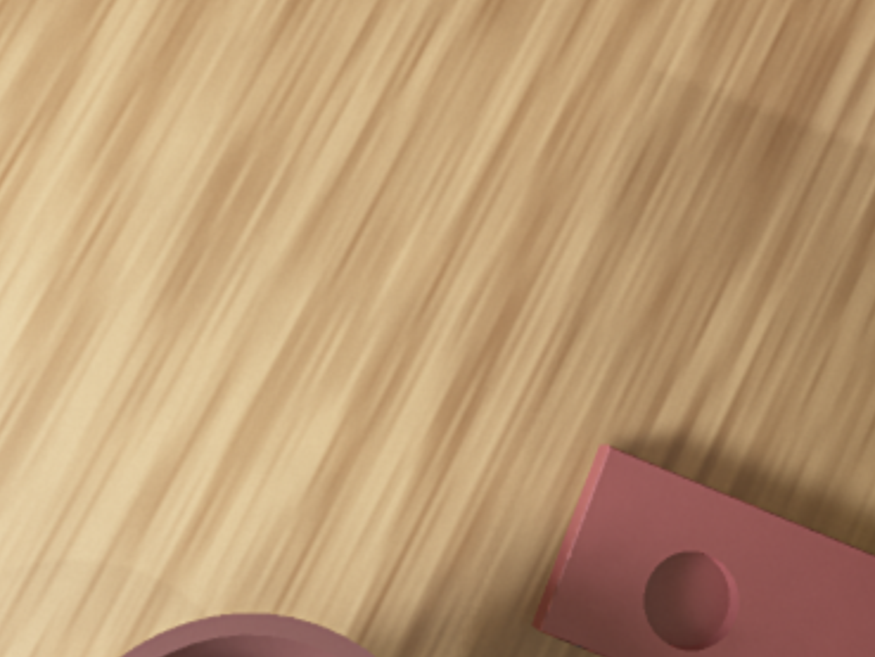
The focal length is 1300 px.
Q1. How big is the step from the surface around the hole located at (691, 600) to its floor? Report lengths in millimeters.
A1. 6 millimeters.

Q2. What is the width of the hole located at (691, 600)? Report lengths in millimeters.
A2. 23 millimeters.

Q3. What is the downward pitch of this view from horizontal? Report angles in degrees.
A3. 82°.

